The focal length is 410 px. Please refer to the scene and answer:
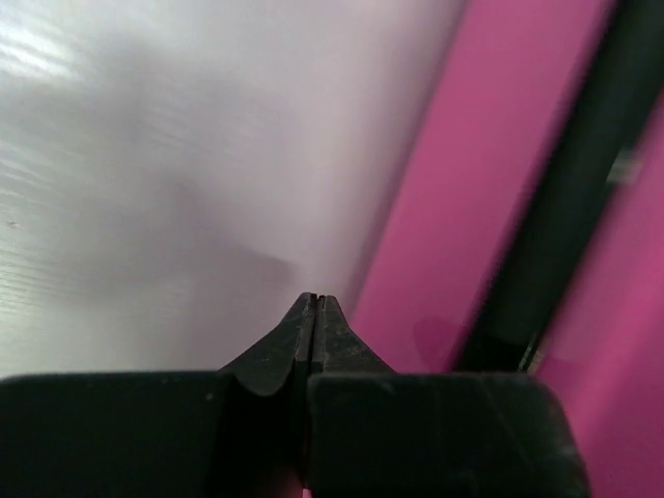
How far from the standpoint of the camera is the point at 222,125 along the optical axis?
14.3 centimetres

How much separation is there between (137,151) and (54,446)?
12.3 cm

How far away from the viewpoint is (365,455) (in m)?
0.028

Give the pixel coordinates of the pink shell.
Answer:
[457,208]

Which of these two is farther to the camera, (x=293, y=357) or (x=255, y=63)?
(x=255, y=63)

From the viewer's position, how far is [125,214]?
0.137 metres

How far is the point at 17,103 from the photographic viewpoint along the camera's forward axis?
4.54 inches

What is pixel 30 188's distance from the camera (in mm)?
123

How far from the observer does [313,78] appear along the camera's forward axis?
0.154 m

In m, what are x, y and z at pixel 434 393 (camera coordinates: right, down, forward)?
(0.008, 0.011, 0.031)

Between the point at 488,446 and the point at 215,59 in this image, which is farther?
the point at 215,59

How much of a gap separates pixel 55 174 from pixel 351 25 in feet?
0.389

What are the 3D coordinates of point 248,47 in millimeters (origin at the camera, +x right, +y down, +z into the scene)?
(-28, -74, 140)

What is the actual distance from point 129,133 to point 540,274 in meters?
0.157

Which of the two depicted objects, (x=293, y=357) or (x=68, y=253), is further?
(x=68, y=253)

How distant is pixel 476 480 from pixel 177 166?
0.453ft

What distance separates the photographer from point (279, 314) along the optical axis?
18.0 centimetres

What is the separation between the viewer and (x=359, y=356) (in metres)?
0.085
